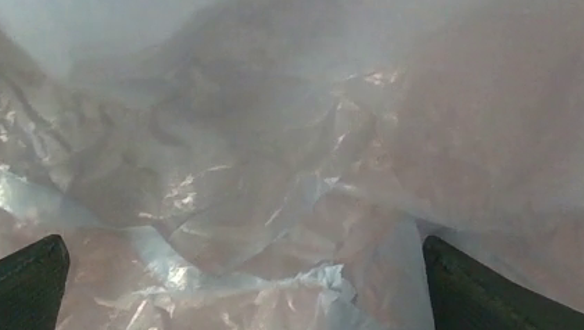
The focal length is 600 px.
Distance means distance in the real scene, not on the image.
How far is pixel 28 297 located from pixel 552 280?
0.120 metres

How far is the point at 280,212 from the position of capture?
0.463ft

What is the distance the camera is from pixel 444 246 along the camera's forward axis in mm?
138

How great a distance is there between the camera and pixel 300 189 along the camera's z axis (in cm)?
14.0

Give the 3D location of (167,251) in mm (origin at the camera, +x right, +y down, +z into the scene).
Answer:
(-31, 22, 147)

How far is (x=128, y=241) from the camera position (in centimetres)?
14.6

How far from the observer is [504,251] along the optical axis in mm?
146

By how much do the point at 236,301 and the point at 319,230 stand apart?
2.7 cm

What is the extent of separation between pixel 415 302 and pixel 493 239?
2.4 centimetres

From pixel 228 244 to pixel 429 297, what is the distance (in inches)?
1.95

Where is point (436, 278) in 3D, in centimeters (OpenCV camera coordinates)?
(3.2, 2.5, 13.4)

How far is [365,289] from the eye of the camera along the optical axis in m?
0.142

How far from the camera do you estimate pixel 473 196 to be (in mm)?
137

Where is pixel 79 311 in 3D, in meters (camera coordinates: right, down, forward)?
(-0.053, 0.036, 0.146)

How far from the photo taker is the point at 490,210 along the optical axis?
5.44 inches

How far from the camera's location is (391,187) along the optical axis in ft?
0.452
